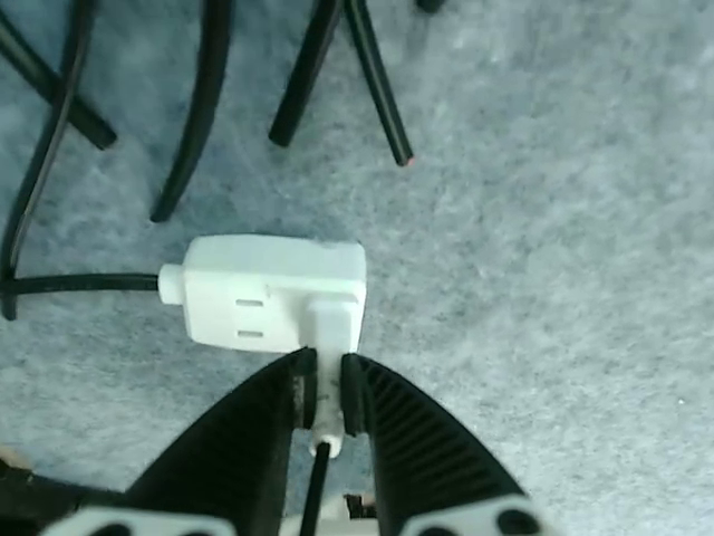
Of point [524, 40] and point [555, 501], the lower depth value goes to point [524, 40].
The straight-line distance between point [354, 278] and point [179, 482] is 64 millimeters.
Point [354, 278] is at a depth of 129 millimeters.
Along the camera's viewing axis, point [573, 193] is 131 millimeters out.
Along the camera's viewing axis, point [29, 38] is 108 millimeters out.
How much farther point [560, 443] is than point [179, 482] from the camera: 127 millimeters.
